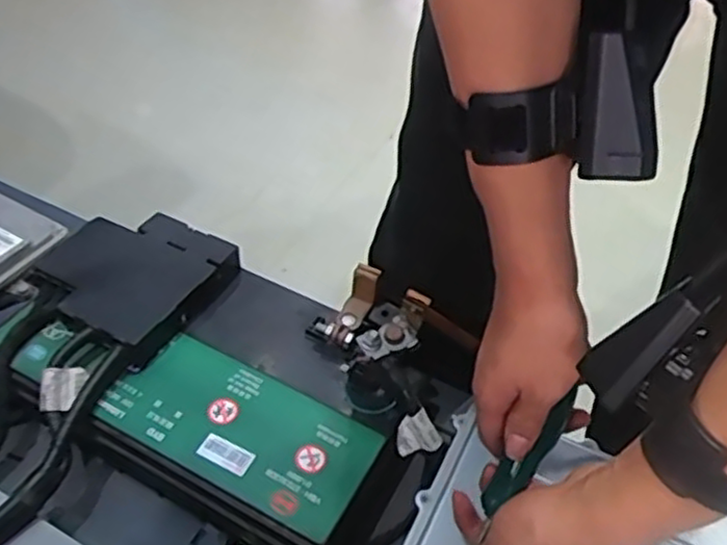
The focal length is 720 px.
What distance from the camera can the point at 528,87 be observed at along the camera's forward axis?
13.86 inches

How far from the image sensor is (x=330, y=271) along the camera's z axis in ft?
4.045

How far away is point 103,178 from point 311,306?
34.56 inches

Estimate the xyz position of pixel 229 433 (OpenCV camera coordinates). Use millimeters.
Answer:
(-105, 126, 559)

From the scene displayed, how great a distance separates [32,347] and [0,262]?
138 millimetres

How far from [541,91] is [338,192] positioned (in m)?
1.005

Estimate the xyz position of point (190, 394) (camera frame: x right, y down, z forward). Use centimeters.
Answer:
(-14.1, 10.0, 58.2)

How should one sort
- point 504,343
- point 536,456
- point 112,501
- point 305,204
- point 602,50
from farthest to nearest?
point 305,204 → point 112,501 → point 536,456 → point 504,343 → point 602,50

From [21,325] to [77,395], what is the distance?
0.089 m

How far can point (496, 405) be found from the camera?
0.419 meters

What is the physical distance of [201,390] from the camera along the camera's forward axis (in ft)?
1.922

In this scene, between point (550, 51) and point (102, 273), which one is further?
point (102, 273)

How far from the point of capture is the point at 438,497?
0.525m

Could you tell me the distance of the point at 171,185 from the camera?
1.498 metres

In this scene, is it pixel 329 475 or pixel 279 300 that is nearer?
pixel 329 475

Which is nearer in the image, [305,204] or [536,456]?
[536,456]

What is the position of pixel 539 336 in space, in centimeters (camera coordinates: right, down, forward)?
(9.3, 3.4, 38.3)

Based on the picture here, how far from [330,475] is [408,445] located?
0.064 m

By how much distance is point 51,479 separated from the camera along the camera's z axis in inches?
21.04

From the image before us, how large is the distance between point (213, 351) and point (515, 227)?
331 mm

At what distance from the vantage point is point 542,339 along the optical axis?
1.255 ft

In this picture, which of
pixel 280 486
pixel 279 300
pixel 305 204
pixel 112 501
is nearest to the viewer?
pixel 280 486

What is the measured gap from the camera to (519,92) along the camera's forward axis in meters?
0.350
